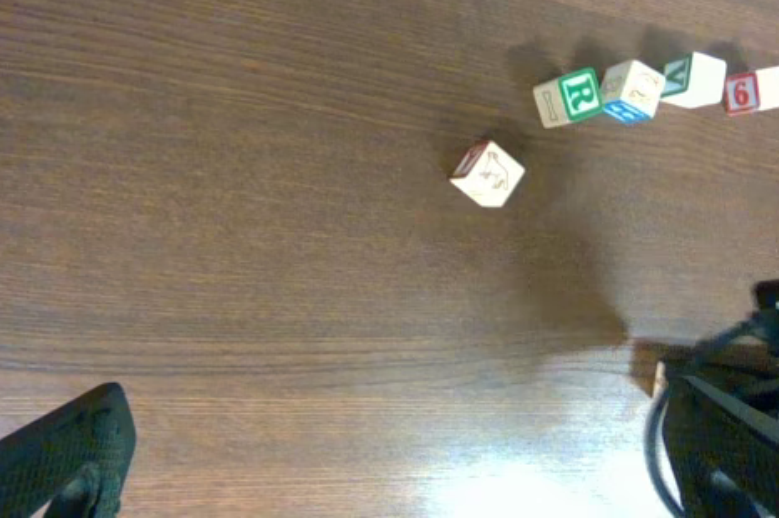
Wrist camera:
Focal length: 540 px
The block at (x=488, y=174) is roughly 36mm across.
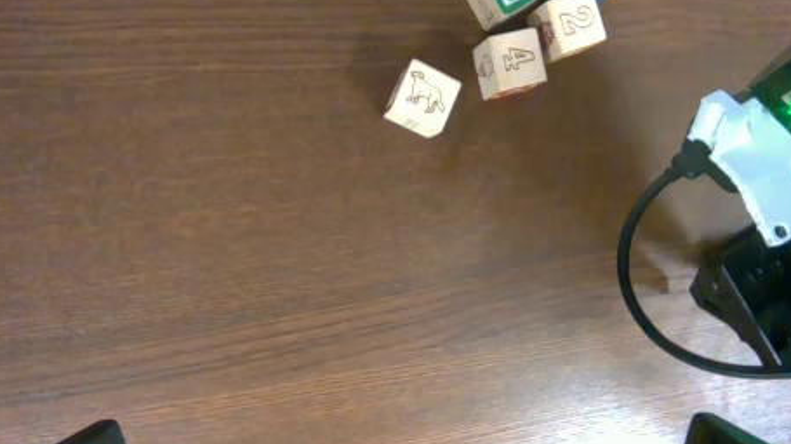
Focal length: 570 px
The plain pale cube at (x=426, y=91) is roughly 31mm across.
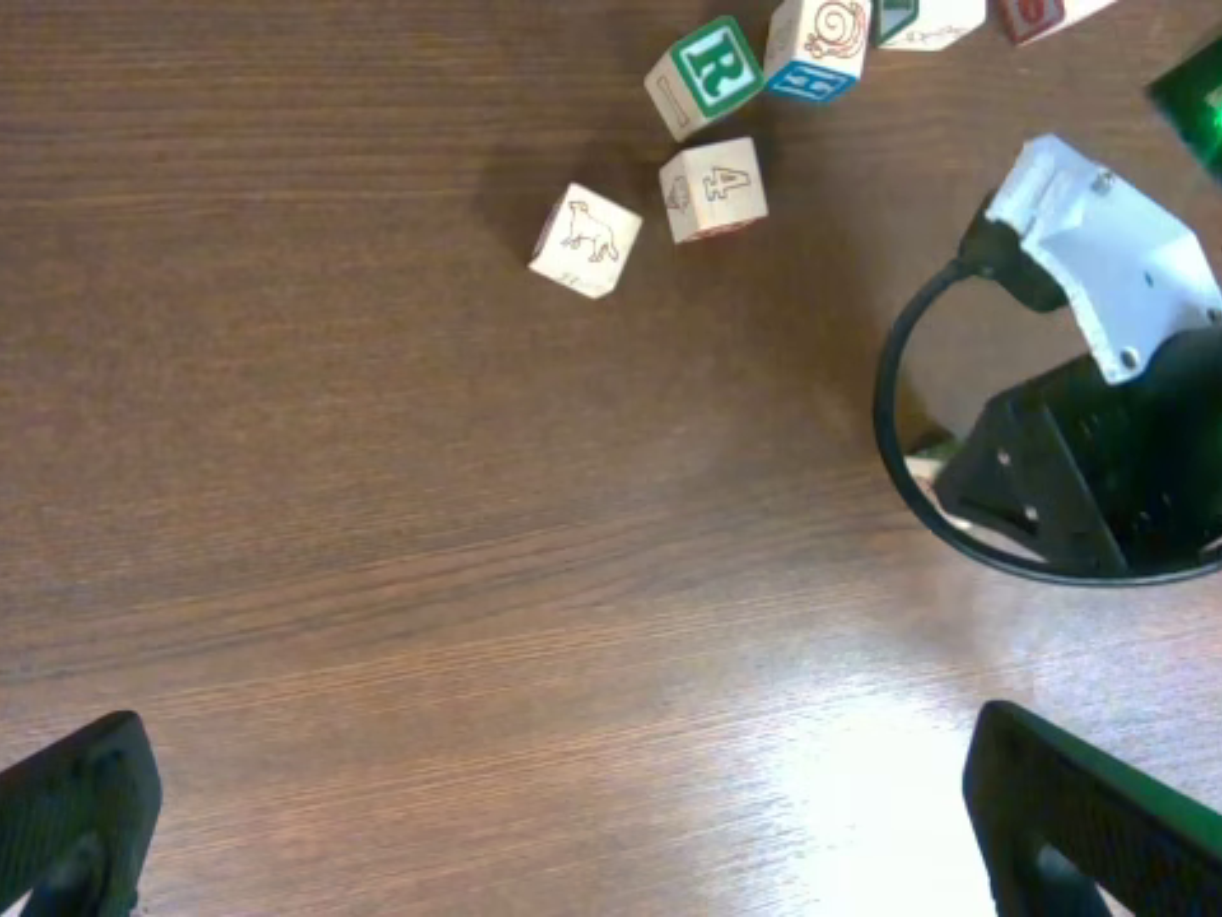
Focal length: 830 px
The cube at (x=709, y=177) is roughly 37mm across.
